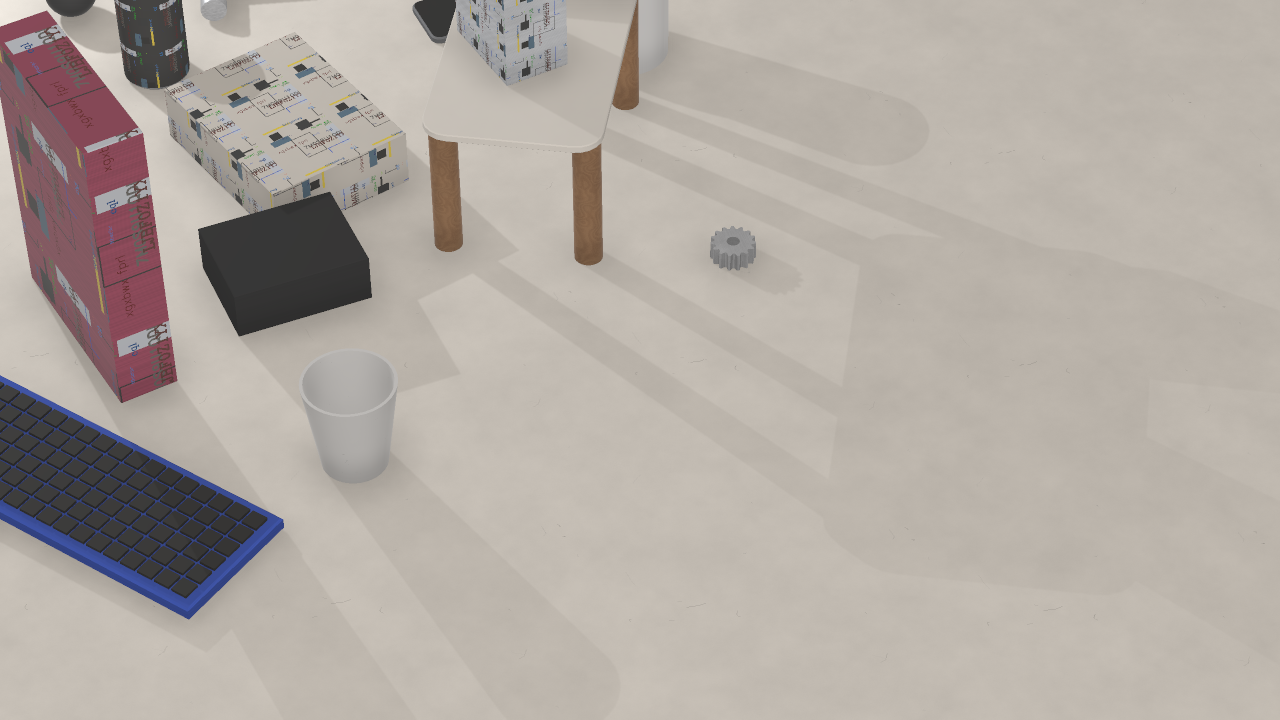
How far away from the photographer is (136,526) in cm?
284.7

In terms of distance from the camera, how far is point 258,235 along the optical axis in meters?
3.07

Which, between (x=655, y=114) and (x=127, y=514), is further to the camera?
(x=655, y=114)

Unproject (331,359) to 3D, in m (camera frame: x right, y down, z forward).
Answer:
(-0.271, 0.000, 2.894)

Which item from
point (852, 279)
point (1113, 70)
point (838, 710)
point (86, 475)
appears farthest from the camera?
point (1113, 70)

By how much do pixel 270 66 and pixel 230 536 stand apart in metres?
0.60

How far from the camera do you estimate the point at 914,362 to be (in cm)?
301.9

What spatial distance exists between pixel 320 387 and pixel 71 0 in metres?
0.68

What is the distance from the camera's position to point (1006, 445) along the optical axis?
2940mm

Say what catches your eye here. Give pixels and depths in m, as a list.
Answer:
- gear (733,248): 3.106 m
- keyboard (121,505): 2.866 m

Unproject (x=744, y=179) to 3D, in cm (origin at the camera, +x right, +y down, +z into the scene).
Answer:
(10.2, -17.6, 320.8)

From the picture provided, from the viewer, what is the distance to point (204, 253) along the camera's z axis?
308.7cm

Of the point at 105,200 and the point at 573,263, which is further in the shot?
the point at 573,263

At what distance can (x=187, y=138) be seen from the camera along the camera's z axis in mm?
3223

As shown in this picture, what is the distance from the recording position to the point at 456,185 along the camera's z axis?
3.08m

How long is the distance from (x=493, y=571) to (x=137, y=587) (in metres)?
0.30

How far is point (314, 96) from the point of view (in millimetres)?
3208

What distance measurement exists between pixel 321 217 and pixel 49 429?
1.112ft
